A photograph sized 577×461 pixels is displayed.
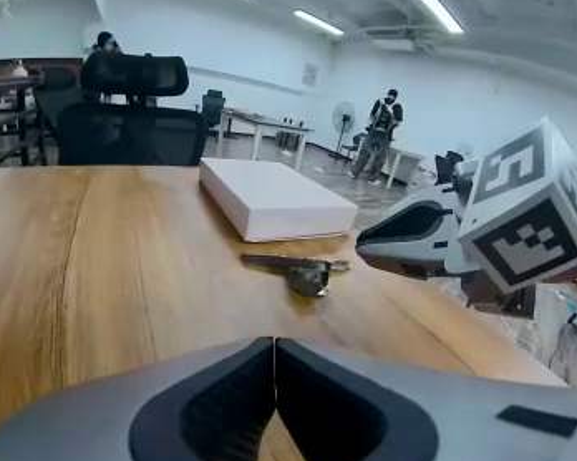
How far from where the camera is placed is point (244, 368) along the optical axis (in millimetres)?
85

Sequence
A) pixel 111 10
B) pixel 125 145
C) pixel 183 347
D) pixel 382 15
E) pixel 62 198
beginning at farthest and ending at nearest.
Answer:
pixel 382 15 > pixel 111 10 > pixel 125 145 > pixel 62 198 > pixel 183 347

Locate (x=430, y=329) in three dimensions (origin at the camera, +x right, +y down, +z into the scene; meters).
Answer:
(0.188, 0.131, 0.300)

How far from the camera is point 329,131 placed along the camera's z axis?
18.966ft

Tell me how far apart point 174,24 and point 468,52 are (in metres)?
5.32

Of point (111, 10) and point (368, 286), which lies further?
point (111, 10)

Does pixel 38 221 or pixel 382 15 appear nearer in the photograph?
pixel 38 221

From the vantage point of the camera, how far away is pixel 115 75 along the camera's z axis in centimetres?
62.1

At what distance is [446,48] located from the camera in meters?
3.45

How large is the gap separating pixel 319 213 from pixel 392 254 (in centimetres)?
23.2

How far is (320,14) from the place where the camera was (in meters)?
4.14

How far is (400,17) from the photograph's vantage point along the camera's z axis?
3.61m

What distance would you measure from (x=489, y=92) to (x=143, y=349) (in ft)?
17.22

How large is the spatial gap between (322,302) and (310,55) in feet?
21.19

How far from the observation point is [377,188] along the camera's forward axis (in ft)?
13.76

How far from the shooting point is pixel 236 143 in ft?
15.52

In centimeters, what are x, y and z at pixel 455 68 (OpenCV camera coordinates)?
(307.1, -288.3, 360.6)

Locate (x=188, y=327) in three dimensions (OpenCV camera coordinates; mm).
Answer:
(-97, 96, 226)

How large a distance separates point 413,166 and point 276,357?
5.06m

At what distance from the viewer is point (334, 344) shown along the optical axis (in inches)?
9.92

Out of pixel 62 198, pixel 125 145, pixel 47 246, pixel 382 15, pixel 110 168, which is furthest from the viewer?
pixel 382 15

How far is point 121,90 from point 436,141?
483.2 cm

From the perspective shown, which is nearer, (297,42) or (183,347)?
(183,347)
